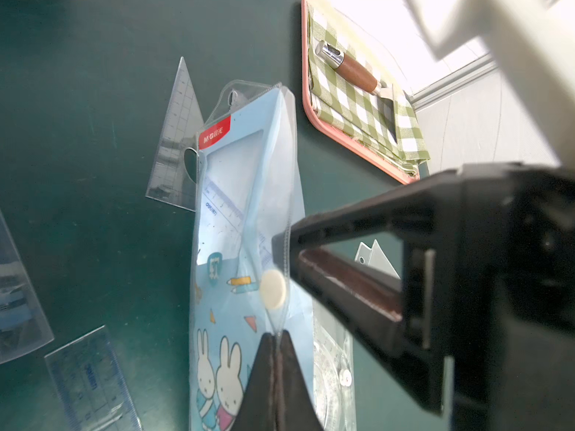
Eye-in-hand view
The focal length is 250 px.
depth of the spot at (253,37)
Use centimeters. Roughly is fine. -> 26 cm
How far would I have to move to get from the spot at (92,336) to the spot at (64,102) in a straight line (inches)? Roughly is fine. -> 5 in
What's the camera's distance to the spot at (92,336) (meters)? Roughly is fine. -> 0.13 m
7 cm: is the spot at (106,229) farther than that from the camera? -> Yes
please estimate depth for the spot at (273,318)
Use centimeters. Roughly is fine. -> 9 cm
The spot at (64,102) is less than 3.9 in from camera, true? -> No
